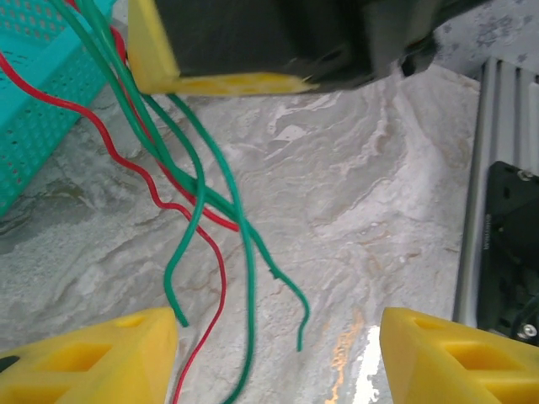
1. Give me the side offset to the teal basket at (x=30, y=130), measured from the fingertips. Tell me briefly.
Something like 18.6 centimetres to the left.
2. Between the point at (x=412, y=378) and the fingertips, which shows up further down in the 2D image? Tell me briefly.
In the 2D image, the point at (x=412, y=378) appears further down.
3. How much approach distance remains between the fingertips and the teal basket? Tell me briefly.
Around 17.3 centimetres forward.
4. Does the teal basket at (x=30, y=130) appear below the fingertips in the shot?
No.
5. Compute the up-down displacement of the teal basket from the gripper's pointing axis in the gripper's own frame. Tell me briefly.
1.5 centimetres up in the tool frame.
